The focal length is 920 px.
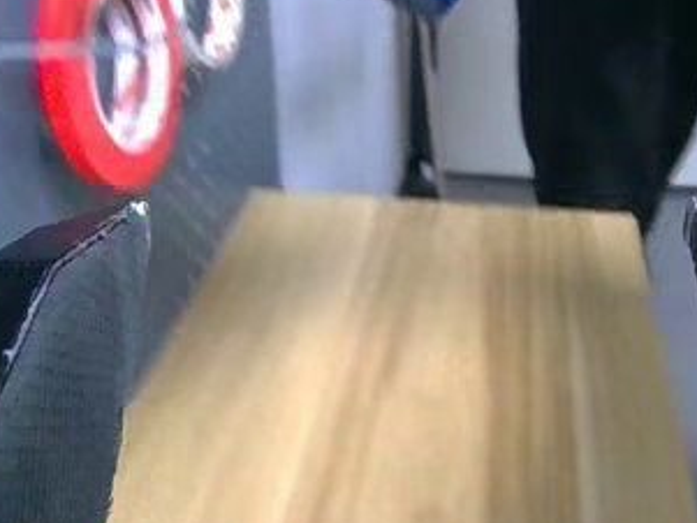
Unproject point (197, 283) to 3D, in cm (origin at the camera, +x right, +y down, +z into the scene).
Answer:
(-9.3, 1.3, 57.4)

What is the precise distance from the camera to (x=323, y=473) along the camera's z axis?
0.431 m

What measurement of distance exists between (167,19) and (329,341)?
0.636 ft

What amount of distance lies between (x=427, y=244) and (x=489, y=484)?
7.89 inches

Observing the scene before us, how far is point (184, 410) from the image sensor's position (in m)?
0.465

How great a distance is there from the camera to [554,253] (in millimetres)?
584

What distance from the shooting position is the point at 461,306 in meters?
0.538

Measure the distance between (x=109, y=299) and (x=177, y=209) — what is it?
46.1 cm

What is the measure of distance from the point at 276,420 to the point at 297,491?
0.154 feet

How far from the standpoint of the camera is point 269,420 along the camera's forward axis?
18.08 inches

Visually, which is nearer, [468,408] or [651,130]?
[468,408]

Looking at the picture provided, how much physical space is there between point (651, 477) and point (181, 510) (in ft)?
0.695

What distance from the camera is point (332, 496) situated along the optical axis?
42.0 cm

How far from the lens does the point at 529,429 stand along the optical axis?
1.486ft

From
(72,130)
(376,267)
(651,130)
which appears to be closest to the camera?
(72,130)

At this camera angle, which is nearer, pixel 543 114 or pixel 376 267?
pixel 376 267

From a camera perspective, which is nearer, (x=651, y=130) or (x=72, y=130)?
(x=72, y=130)

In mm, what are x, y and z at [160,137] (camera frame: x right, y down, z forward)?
(-95, -63, 458)

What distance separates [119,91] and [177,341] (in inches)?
5.86

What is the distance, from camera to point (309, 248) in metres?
0.588

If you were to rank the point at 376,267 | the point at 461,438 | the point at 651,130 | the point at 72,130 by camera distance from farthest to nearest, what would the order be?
the point at 651,130 > the point at 376,267 > the point at 461,438 > the point at 72,130

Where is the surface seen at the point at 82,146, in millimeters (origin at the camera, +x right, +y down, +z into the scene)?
(-112, -49, 381)

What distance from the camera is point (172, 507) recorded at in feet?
1.357
